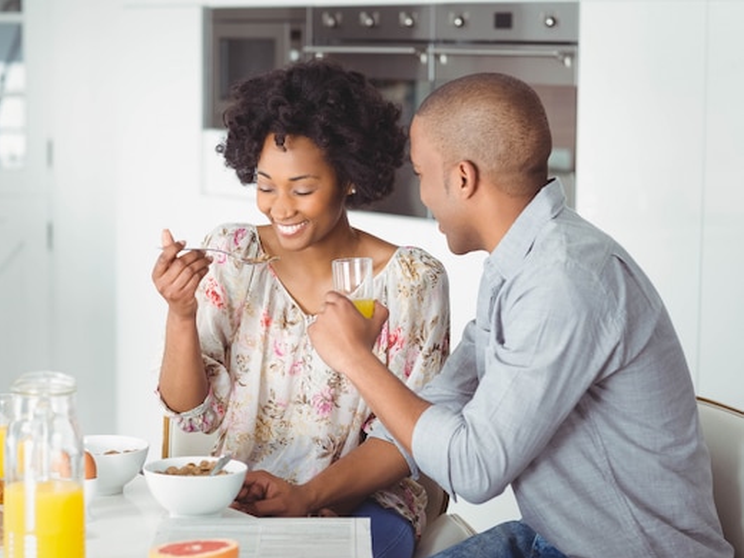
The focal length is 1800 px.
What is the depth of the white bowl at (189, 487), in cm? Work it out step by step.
Opposite edges: (142, 471), (248, 471)
Physical span ≈ 14.7 cm
Span in pixels = 248 - 142 = 106 px
Distance = focal length × physical span / span in pixels = 1800 × 14.7 / 106 = 249.6 cm
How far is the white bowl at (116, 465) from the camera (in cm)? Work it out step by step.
Opposite edges: (84, 449), (148, 449)
Physical span ≈ 9.5 cm
Span in pixels = 148 - 84 = 64 px
Distance = focal length × physical span / span in pixels = 1800 × 9.5 / 64 = 267.2 cm
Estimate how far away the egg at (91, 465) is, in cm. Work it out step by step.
Opposite edges: (87, 450), (89, 480)
Physical span ≈ 4.2 cm
Span in pixels = √((89 - 87)² + (480 - 450)²) = 30 px
Distance = focal length × physical span / span in pixels = 1800 × 4.2 / 30 = 252.0 cm
